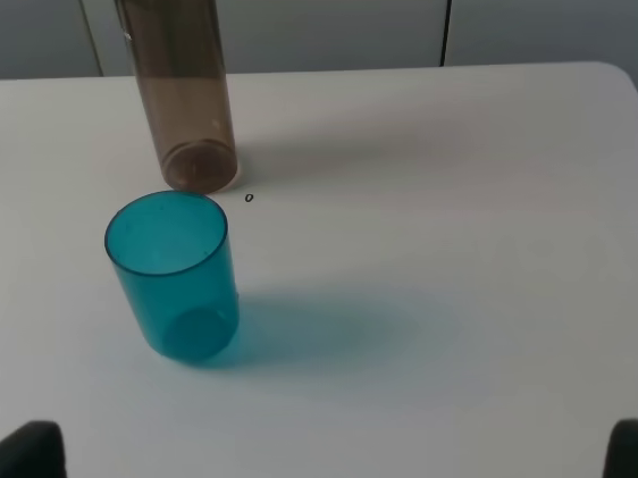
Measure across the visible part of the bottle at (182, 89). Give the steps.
Actual size ≈ 6.3 cm
Edge pixels: (141, 95), (225, 84)
Apparent size = sqrt((225 - 141)^2 + (95 - 84)^2) = 85 px
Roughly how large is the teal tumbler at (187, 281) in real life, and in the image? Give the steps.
Actual size ≈ 10.7 cm
Edge pixels: (149, 195), (218, 351)
Apparent size = sqrt((218 - 149)^2 + (351 - 195)^2) = 171 px
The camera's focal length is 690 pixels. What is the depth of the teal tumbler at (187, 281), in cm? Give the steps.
Depth = focal length * actual size / apparent size = 690 * 10.7 / 171 = 43.2 cm
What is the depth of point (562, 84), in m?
0.648
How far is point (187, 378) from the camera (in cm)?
43.6
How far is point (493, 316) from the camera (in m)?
0.466
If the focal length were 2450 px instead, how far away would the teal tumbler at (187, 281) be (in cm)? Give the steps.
Depth = focal length * actual size / apparent size = 2450 * 10.7 / 171 = 153.3 cm
